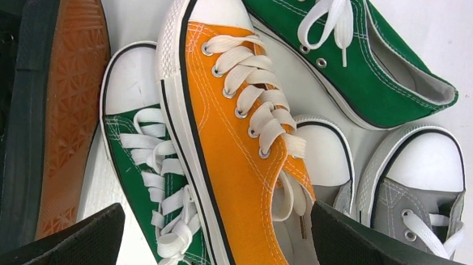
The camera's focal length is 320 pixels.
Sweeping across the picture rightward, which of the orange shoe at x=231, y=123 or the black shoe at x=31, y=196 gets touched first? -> the black shoe
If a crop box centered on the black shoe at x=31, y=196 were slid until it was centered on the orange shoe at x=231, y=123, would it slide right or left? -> right
